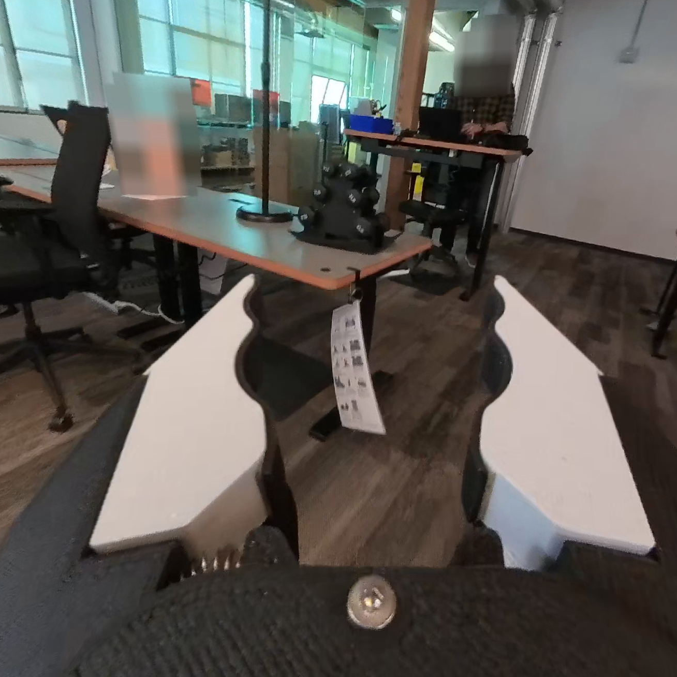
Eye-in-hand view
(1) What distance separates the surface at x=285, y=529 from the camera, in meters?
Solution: Approximately 1.262 m.
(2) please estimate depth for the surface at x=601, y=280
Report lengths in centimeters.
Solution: Approximately 378.9 cm.
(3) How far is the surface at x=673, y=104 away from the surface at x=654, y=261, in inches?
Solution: Approximately 67.1 in.
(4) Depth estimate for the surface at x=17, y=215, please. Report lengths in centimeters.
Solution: Approximately 133.2 cm.
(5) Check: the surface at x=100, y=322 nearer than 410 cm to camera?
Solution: Yes.
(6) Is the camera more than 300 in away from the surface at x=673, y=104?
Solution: No.
